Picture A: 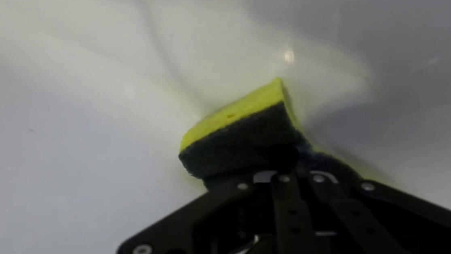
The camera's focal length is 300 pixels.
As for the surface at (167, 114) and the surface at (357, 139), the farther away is the surface at (167, 114).
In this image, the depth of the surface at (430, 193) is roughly 16 cm.
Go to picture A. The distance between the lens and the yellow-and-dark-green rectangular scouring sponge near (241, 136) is 15 cm.
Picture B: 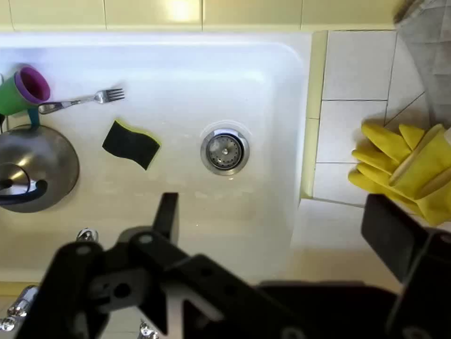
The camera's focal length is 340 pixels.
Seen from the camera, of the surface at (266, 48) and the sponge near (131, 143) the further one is the sponge near (131, 143).
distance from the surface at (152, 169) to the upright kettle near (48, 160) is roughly 22 cm
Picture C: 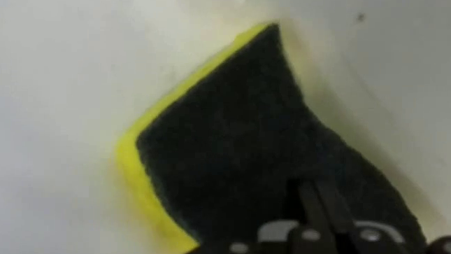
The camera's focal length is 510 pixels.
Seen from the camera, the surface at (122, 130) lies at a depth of 20 cm.
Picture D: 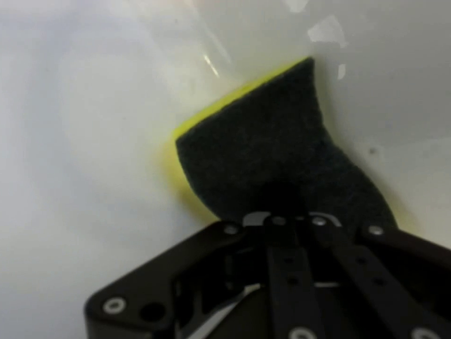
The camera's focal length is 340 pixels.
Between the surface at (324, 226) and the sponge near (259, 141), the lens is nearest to the surface at (324, 226).
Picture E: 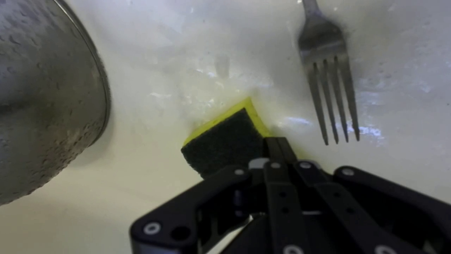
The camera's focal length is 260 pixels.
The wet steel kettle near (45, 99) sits 17 cm from the camera.
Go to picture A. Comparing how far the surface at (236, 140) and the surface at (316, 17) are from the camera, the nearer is the surface at (316, 17).
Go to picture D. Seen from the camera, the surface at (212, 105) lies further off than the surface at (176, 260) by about 7 cm.
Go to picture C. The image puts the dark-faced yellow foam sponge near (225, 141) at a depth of 19 cm.
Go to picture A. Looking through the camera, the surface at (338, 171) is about 15 cm away.
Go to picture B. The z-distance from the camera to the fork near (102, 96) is 75 cm.
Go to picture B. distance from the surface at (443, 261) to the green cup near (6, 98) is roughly 80 cm
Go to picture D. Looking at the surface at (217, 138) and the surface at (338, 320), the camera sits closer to the surface at (338, 320).
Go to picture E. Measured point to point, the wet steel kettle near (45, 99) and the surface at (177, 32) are 10 cm apart.
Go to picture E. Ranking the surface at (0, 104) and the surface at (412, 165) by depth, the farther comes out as the surface at (412, 165).
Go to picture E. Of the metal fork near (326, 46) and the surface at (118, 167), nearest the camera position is the metal fork near (326, 46).
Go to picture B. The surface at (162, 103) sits 76 cm from the camera.
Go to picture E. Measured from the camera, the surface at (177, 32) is 18 cm away.
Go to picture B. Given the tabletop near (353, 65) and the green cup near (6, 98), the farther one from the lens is the green cup.
